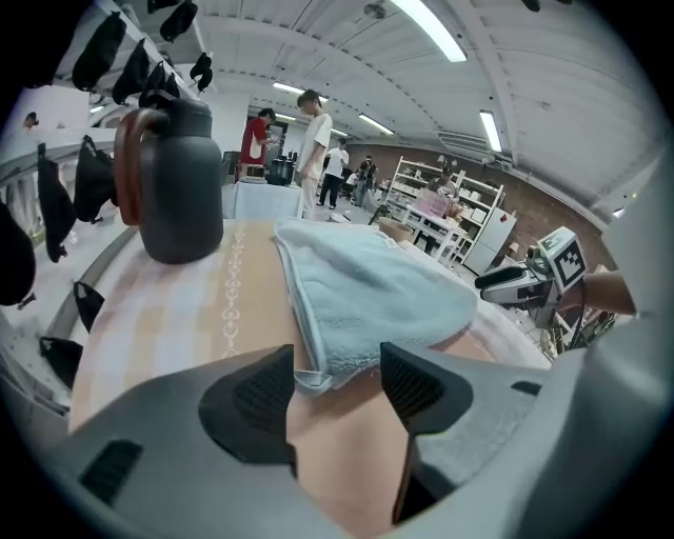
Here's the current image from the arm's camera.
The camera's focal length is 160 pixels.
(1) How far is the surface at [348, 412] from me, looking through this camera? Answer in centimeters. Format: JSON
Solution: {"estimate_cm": 10.3}
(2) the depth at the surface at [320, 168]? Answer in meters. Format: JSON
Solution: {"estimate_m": 1.564}
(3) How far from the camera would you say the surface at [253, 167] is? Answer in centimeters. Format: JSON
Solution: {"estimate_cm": 146.1}
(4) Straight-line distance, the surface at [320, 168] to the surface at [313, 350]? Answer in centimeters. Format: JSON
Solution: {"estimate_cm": 184.1}
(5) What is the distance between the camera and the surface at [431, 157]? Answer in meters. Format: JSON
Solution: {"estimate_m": 3.697}
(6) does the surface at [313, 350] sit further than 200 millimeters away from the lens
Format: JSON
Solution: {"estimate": false}
